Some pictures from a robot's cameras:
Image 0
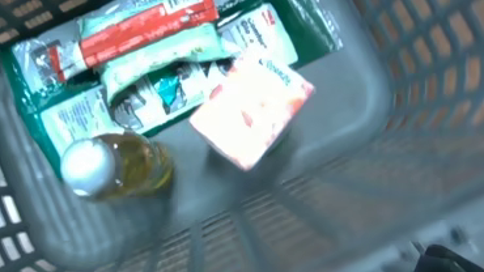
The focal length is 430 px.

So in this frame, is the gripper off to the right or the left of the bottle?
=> right
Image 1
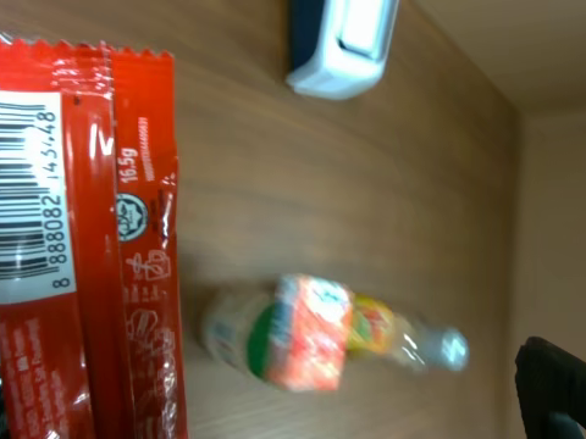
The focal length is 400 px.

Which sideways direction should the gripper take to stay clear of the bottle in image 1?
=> left
